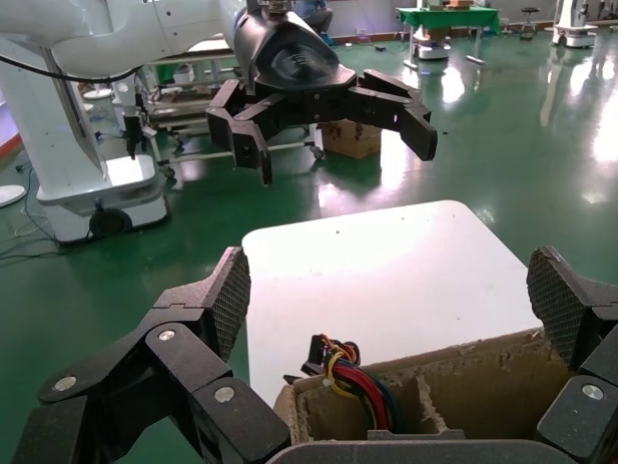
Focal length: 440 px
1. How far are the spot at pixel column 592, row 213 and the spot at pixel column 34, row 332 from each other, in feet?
7 ft
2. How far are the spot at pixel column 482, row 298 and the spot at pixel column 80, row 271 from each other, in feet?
6 ft
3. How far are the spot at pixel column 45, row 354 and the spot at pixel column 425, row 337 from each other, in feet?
4 ft
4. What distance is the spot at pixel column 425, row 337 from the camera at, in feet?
2 ft
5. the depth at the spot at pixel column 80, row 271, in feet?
6 ft
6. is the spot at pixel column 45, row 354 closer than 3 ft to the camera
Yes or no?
No
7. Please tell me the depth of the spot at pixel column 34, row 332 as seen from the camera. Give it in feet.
5 ft
